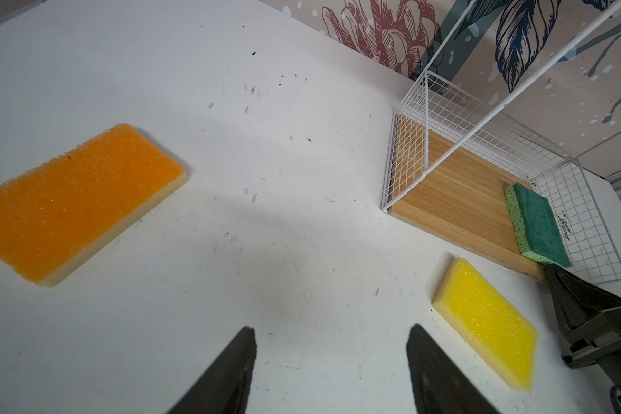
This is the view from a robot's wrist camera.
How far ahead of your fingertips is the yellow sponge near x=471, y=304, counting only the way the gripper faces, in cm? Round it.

12 cm more.

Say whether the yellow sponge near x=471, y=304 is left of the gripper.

No

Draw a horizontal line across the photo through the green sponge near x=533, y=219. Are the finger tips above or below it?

The finger tips appear below the green sponge near x=533, y=219 in the photo.

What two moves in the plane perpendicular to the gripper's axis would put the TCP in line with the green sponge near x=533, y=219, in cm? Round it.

The alignment correction needed for the green sponge near x=533, y=219 in the gripper's frame is 31 cm right and 9 cm down.

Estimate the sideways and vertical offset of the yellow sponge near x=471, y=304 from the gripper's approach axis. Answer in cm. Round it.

Move the gripper 16 cm right and 12 cm down.

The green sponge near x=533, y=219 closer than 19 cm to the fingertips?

No

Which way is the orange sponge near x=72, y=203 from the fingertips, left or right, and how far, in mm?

Probably 188 mm left.

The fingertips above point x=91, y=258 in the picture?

No.

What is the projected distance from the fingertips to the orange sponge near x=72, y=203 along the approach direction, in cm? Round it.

9 cm or so.

